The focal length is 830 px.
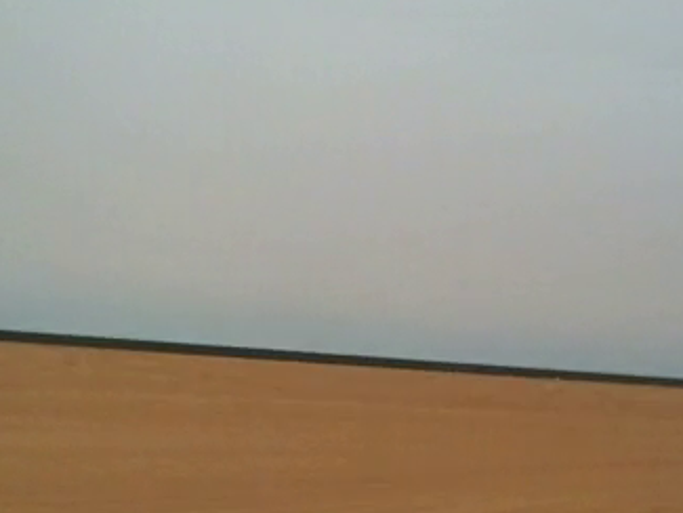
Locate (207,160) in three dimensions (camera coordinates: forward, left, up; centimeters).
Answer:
(63.1, 10.1, 7.1)

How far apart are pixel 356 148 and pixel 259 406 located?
21.3 centimetres

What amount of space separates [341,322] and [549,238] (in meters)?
0.196

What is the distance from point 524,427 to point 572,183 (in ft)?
0.682

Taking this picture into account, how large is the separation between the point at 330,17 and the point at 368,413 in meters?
0.297

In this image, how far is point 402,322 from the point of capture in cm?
73.9

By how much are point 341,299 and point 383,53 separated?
214mm

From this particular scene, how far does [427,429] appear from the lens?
642 mm

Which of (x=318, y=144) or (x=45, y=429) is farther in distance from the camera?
(x=318, y=144)

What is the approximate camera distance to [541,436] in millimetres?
667

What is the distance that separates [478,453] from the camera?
63.1cm

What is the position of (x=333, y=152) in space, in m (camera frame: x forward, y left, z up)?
(0.645, 0.006, 0.079)

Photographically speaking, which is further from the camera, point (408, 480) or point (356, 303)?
point (356, 303)

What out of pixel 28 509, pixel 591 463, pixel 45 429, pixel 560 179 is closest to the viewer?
pixel 28 509

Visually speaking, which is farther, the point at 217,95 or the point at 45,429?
the point at 217,95

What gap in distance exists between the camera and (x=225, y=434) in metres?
0.591

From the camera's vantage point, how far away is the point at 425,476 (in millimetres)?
596

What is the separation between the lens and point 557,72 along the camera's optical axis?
0.642 metres

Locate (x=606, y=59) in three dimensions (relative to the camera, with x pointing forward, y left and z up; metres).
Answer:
(0.643, -0.204, 0.150)

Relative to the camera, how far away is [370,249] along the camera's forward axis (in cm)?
69.5

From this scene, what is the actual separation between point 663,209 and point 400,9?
0.303 m

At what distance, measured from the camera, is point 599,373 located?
2.646 ft

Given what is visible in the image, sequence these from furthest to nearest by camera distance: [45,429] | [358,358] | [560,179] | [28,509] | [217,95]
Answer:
[358,358]
[560,179]
[217,95]
[45,429]
[28,509]
